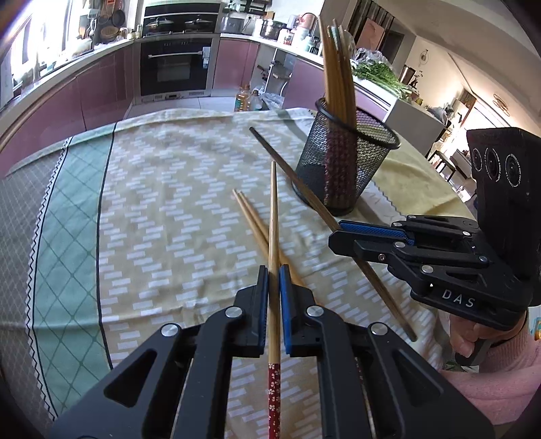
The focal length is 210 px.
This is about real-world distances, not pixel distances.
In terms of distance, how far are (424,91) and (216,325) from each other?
5.685 m

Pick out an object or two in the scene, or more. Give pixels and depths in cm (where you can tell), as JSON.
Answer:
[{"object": "counter", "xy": [301, 52], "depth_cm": 98.0}, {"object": "mesh cup", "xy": [342, 169]}, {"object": "light chopstick", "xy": [274, 236], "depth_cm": 13.4}]

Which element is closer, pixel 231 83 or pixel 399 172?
pixel 399 172

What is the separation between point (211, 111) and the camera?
27.7 centimetres

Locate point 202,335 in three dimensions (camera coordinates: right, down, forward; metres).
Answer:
(-0.025, 0.042, 0.063)

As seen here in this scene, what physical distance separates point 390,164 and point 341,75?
213 mm

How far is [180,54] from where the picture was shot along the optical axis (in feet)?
4.654

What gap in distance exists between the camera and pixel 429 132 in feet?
2.628

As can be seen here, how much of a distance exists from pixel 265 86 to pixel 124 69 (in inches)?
53.61

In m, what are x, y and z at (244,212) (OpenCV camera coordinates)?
(-0.025, -0.006, 0.185)

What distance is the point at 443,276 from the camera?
0.074 meters

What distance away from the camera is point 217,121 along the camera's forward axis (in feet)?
0.876

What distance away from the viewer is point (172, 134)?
0.749ft

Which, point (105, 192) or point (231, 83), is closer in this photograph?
point (105, 192)

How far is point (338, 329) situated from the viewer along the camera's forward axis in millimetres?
66

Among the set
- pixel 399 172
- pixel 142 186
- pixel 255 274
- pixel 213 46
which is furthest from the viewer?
pixel 213 46

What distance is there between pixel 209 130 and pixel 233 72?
2.189 metres

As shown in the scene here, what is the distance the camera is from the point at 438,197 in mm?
311
